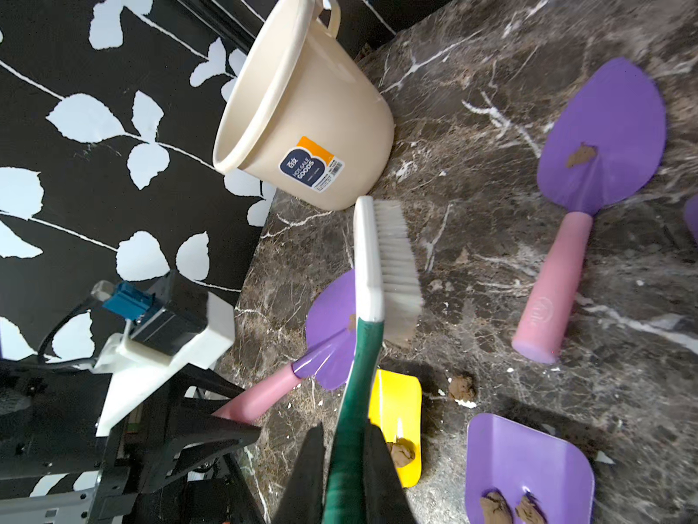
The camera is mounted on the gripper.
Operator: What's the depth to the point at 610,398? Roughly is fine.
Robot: Close to 18 centimetres.
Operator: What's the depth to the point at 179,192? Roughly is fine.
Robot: Close to 62 centimetres.
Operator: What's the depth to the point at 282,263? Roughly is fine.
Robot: Close to 55 centimetres.
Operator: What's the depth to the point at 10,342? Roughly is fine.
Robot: Close to 49 centimetres.
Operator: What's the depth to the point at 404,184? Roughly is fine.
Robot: Close to 38 centimetres.
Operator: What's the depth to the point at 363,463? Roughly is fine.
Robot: Close to 8 centimetres.
